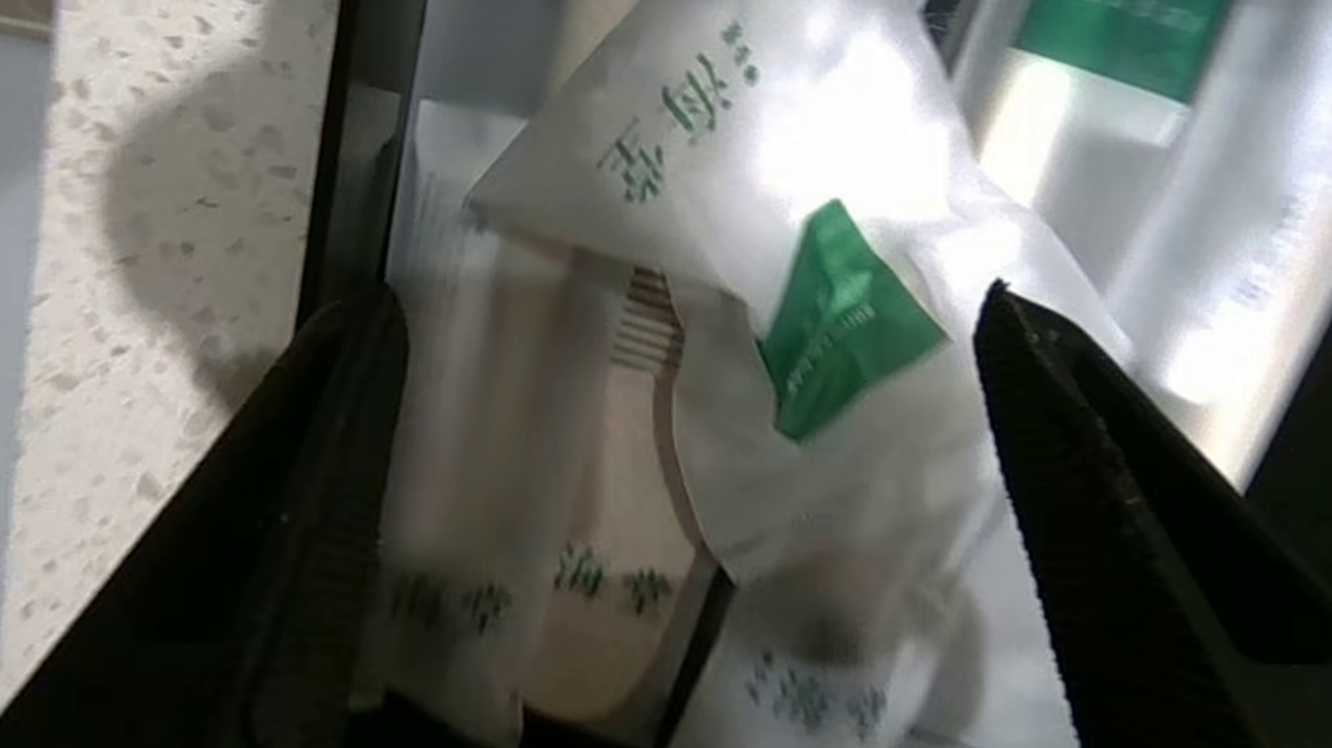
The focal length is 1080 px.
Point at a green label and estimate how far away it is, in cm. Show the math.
Pixel: (858, 331)
Edges: (765, 368), (889, 269)
Apparent size = √((889 - 765)² + (368 - 269)²) = 159 px
Real size ≈ 2.1 cm
Distance = focal length · real size / apparent size = 1080 · 2.1 / 159 = 14.3 cm
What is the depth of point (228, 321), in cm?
18.9
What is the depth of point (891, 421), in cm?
15.1
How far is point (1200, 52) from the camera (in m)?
0.148
